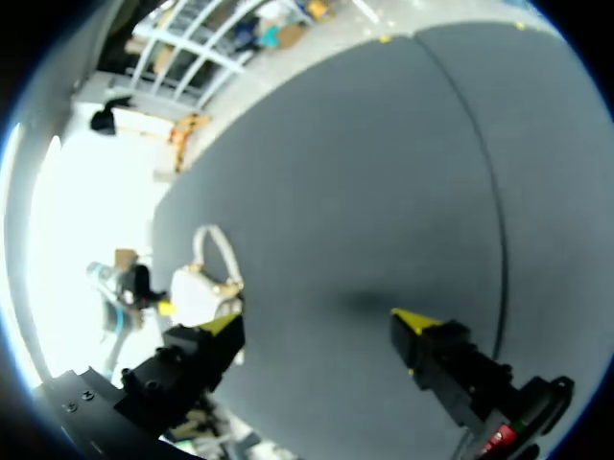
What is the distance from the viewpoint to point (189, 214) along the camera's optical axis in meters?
0.45

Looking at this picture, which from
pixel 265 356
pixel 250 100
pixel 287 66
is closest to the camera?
pixel 265 356

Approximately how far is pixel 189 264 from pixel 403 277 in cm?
47.2

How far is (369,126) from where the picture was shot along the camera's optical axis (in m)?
0.19

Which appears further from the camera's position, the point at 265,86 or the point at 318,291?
the point at 265,86

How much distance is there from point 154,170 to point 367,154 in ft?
9.82

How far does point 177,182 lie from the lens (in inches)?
22.21

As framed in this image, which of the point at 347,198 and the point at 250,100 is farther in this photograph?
the point at 250,100

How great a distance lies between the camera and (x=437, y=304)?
14.6 cm

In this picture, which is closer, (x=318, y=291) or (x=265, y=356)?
(x=318, y=291)

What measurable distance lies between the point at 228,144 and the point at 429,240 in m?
0.39

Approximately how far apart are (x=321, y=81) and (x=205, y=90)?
3800 mm

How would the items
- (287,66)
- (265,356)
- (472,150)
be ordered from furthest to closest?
(287,66), (265,356), (472,150)

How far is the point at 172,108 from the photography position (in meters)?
2.21

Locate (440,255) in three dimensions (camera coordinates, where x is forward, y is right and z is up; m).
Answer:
(0.148, 0.104, -0.014)

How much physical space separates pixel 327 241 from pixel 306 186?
0.235ft

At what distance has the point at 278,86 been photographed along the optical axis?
0.28 metres

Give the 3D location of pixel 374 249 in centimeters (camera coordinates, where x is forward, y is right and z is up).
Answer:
(18.4, 5.4, -1.1)

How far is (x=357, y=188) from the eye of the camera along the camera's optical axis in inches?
7.75

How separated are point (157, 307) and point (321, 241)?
44.0 cm

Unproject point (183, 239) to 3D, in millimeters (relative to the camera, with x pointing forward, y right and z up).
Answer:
(466, -356, -2)

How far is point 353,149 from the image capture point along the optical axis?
0.658 feet

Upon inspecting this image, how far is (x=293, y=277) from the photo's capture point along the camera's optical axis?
0.24 meters
